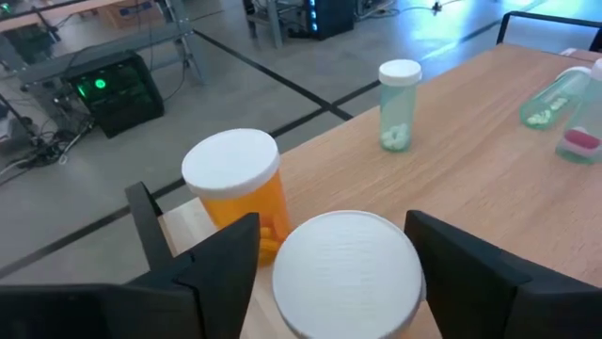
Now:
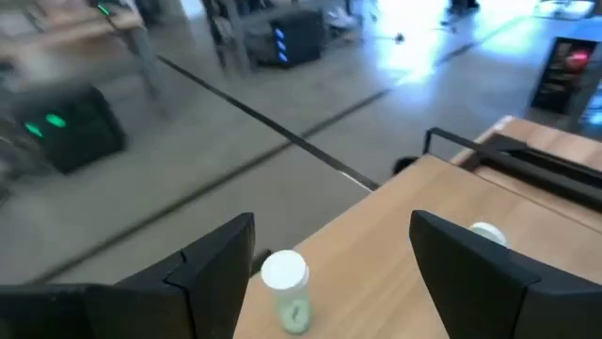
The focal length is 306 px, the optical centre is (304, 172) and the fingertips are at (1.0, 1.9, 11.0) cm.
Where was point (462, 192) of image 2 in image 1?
[538, 67]
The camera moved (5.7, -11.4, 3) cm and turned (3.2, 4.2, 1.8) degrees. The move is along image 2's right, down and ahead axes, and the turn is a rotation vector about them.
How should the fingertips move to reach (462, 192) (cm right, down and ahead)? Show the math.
Same point in image 1: (538, 67)
Lens distortion: small
Corrected for the turn = (538, 67) rotated by (-3.2, -4.2, -1.8) degrees = (498, 84)
Disparity in y = 84 - 192 = -108 px
Pixels from centre = 84 - 172 = -88 px
Depth = (focal length * move down - pixels from centre * move ahead) / disparity = (306 * (-11.4) - (-88) * 3) / (-108) = (-3488.4 - (-264)) / (-108) = -3224.4 / (-108) = 29.9 cm
Right of the camera: about 15.6 cm
Down from the camera: about 2.0 cm
From the fingertips = (right, down, depth) - fingertips = (15.6, 2.0, 29.9) - (1.0, 1.9, 11.0) = (14.6, 0.1, 18.9) cm
Between the fingers? no
